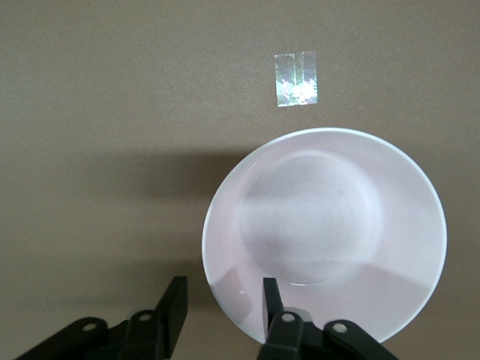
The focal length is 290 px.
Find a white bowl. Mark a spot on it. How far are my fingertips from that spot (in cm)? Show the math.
Where the fingertips would meet: at (224, 293), depth: about 16.4 cm
White bowl: at (327, 211), depth: about 18.6 cm
Ahead = object depth - fingertip depth = 18.6 - 16.4 = 2.2 cm
Right of the fingertips: about 6.5 cm
Down from the fingertips: about -4.4 cm
Total distance = sqrt(ahead^2 + right^2 + down^2) = sqrt(2.2^2 + 6.5^2 + (-4.4)^2) = 8.2 cm
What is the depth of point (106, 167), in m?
0.187
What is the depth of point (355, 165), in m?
0.171
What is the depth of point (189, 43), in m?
0.171
